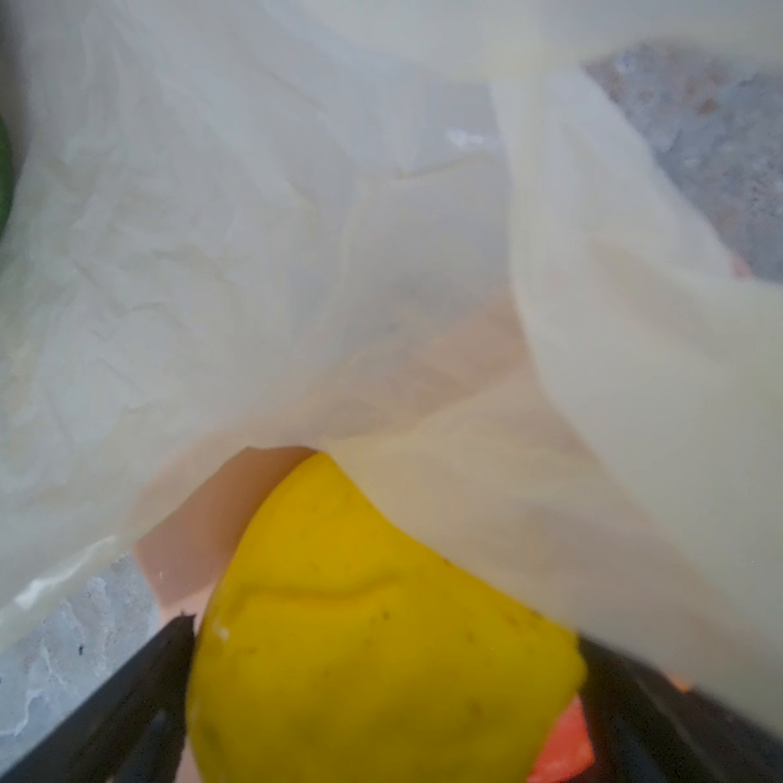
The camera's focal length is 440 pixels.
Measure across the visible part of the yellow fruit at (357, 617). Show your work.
Real size ≈ 5.9 cm
Endpoints: (204, 617), (545, 617)
Apparent size = 545 − 204 = 341 px
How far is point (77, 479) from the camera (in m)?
0.17
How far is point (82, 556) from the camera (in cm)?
17.4
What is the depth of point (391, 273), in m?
0.14
